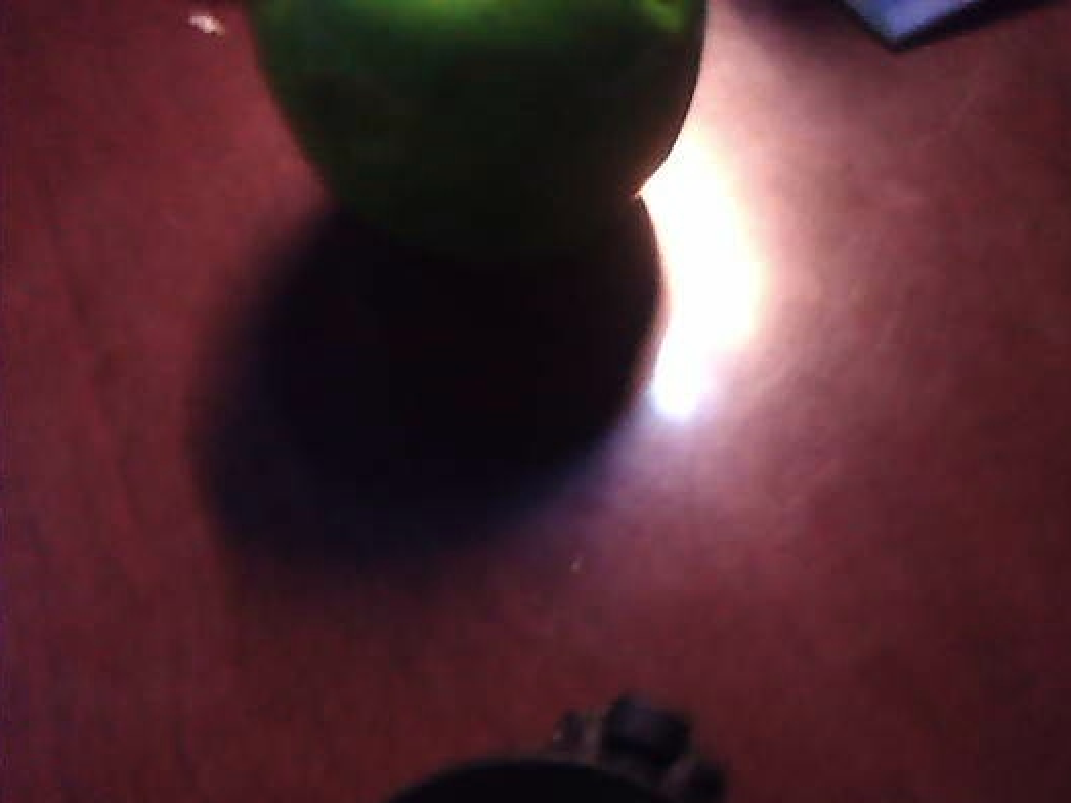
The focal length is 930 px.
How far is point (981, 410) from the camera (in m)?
0.187
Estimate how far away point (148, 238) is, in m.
0.191
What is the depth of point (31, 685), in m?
0.148
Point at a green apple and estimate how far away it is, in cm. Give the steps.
Pixel: (484, 128)
Edge pixels: (291, 129), (680, 129)
Span in pixels = 680 - 291 = 389 px
True span: about 6.5 cm
Depth = focal length * true span / span in pixels = 930 * 6.5 / 389 = 15.5 cm
